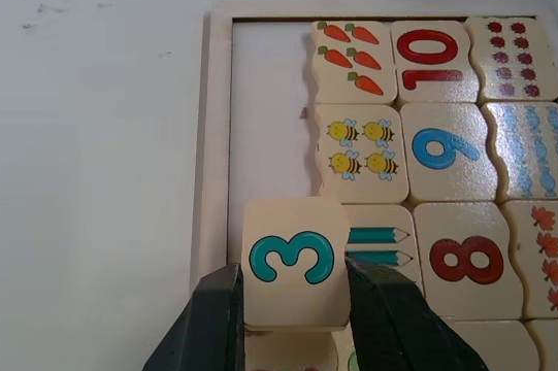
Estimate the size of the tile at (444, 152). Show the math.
Real size ≈ 2.6 cm
Opposite edges: (406, 153), (486, 151)
Apparent size = √((486 − 406)² + (153 − 151)²) = 80 px
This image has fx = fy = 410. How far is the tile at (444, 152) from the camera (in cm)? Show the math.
Depth = focal length × real size ÷ apparent size = 410 × 2.6 ÷ 80 = 13.3 cm
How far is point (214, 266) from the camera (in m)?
0.12
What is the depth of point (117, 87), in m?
0.15
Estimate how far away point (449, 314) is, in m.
0.11
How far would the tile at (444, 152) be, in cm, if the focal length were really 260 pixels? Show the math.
Depth = focal length × real size ÷ apparent size = 260 × 2.6 ÷ 80 = 8.4 cm
